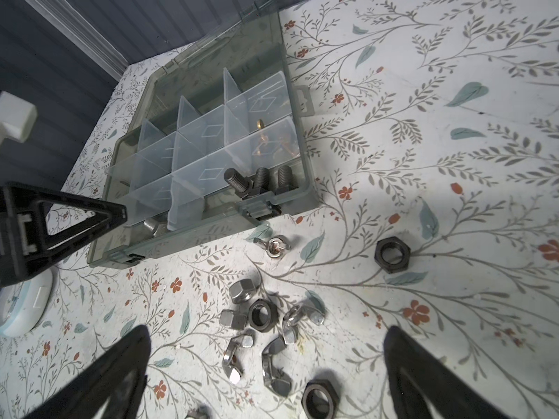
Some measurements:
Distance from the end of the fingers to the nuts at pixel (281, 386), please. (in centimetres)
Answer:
12.4 centimeters.
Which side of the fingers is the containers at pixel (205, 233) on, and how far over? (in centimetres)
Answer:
Left 7.1 centimeters.
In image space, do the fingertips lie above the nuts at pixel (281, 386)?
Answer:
Yes.
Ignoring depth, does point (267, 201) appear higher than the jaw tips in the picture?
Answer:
Yes.
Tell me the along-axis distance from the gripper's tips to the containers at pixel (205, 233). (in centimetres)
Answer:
15.2 centimeters.
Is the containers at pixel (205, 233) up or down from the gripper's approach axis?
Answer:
Down.
